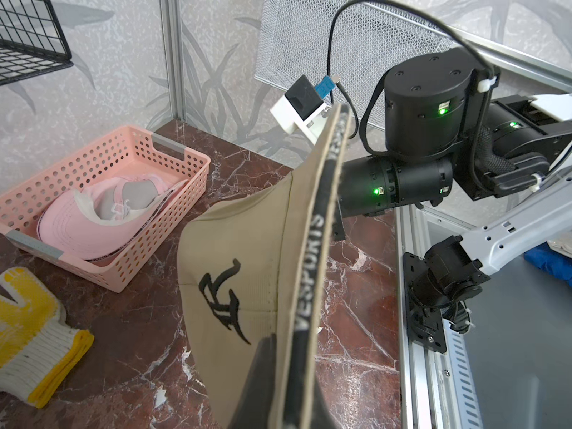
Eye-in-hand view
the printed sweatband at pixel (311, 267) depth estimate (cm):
6
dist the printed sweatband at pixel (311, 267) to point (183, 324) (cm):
38
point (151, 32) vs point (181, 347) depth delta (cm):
24
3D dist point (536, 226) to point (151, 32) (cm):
86
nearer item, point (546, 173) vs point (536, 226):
point (546, 173)
